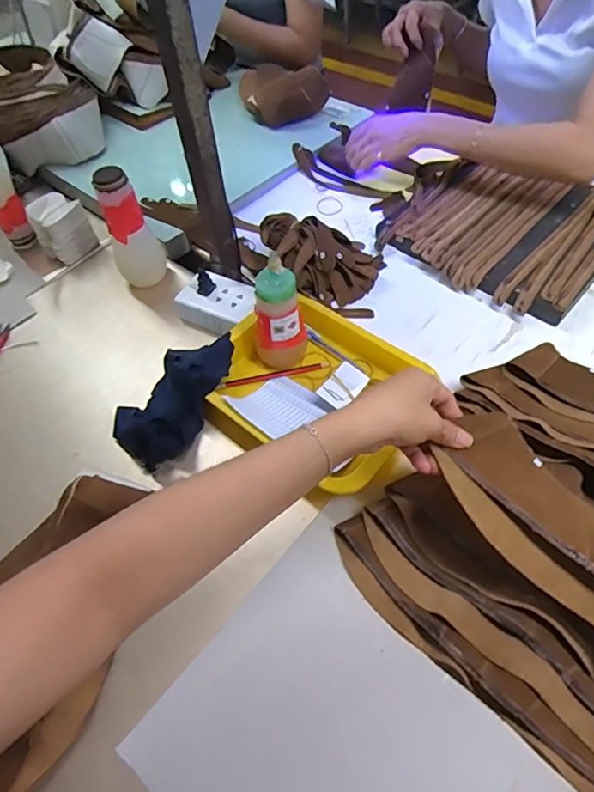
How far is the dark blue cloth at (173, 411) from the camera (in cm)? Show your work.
Endpoints: (229, 333), (125, 453)
Actual size ≈ 18.8 cm
Size in the image = √((229 - 125)² + (453 - 333)²) = 159 px
Focal length ≈ 490 px
Depth = focal length · actual size / size in the image = 490 · 18.8 / 159 = 57.9 cm
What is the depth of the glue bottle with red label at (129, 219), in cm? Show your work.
Endpoints: (96, 170), (154, 286)
Actual size ≈ 18.1 cm
Size in the image = √((154 - 96)² + (286 - 170)²) = 130 px
Depth = focal length · actual size / size in the image = 490 · 18.1 / 130 = 68.2 cm
